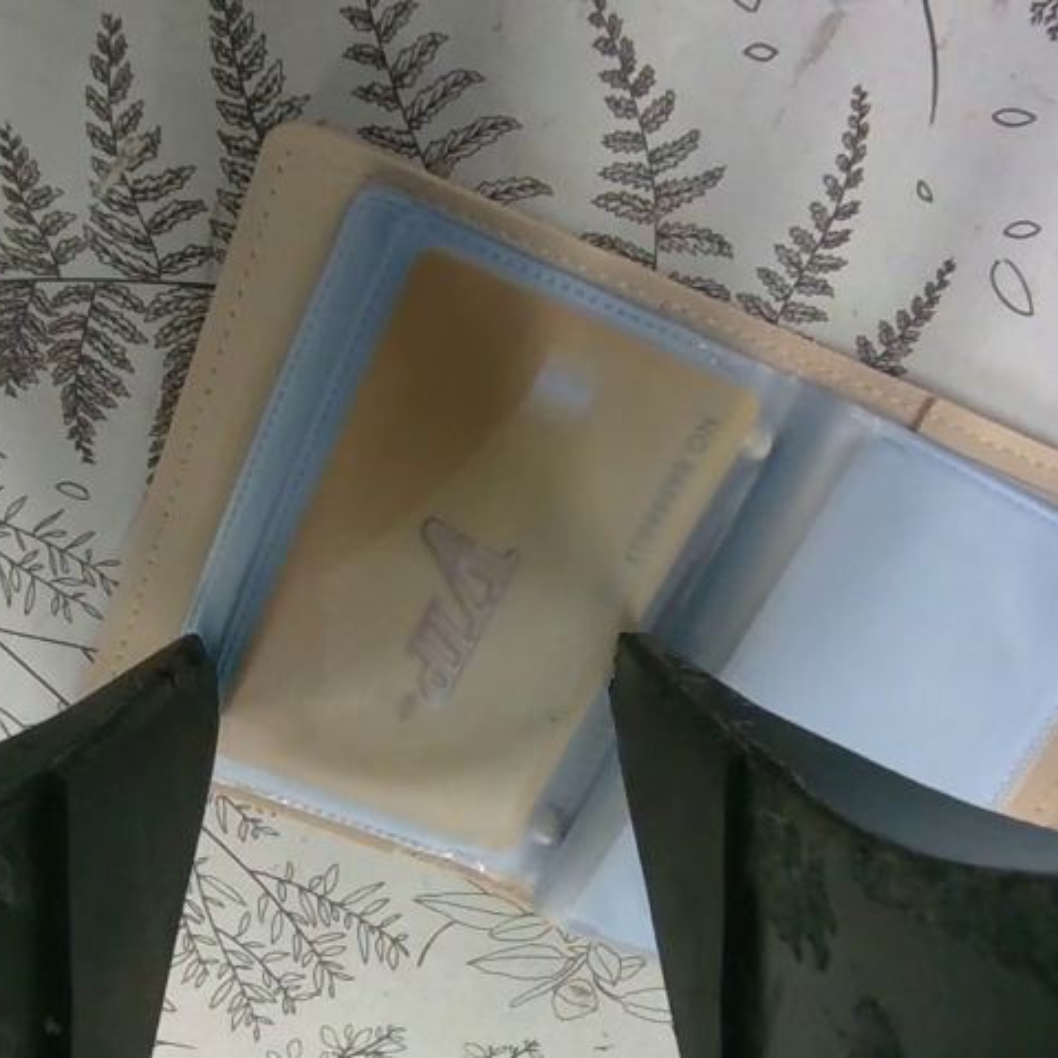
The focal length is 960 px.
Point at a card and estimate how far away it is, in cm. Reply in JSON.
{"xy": [536, 446], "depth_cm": 13.9}
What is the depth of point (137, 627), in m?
0.154
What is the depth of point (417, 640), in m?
0.147
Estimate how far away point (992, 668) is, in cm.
15.2
